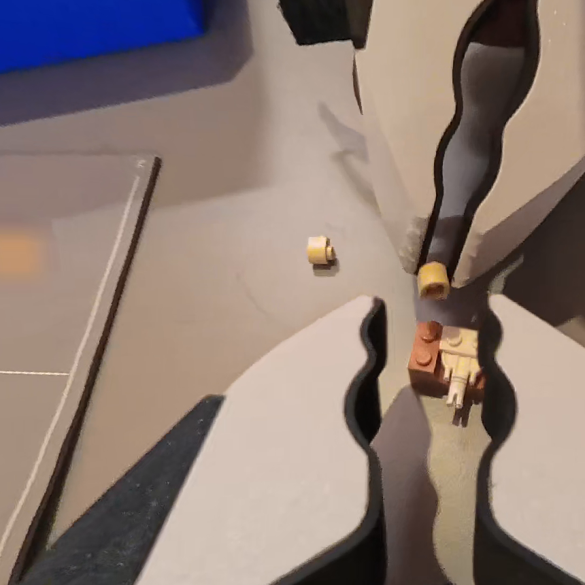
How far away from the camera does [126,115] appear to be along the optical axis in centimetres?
26.5

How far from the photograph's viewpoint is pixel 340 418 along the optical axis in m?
0.088

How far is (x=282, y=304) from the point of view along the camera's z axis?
201mm

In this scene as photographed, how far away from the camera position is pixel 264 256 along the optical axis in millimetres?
213

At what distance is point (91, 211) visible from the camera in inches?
9.50

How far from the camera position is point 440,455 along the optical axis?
0.524ft

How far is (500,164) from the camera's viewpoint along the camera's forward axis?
0.130 meters

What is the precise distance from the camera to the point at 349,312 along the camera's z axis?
11.8cm

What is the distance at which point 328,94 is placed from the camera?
0.244m
